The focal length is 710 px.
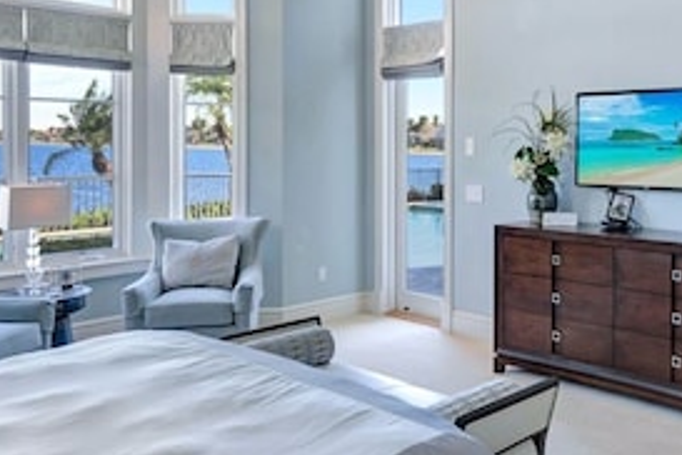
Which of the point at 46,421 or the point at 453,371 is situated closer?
the point at 46,421

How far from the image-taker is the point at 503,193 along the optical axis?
197 inches

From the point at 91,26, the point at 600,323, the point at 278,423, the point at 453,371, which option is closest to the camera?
the point at 278,423

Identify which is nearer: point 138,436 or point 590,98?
point 138,436

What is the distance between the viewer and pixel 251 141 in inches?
226

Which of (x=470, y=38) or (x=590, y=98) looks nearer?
(x=590, y=98)

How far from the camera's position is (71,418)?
2.19 metres

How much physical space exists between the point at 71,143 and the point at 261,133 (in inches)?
50.1

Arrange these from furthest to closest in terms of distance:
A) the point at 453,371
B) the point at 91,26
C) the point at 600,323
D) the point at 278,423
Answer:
1. the point at 91,26
2. the point at 453,371
3. the point at 600,323
4. the point at 278,423

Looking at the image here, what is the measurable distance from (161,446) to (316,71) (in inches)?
168

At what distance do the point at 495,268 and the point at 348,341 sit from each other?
1393mm

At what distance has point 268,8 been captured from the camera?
18.4 ft

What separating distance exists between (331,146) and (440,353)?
2.00 metres

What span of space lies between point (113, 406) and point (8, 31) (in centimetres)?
381

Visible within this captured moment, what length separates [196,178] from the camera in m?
5.89

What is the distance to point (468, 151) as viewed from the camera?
5239 mm

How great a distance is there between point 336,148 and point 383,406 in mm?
4041

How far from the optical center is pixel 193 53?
224 inches

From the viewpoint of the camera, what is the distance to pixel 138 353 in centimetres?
273

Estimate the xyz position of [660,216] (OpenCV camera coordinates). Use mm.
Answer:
(1894, -56, 3943)

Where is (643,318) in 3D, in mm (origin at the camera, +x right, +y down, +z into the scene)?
(1607, 495, 3596)

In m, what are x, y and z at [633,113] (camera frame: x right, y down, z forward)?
(1.75, -0.68, 3.97)

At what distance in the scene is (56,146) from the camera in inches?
220
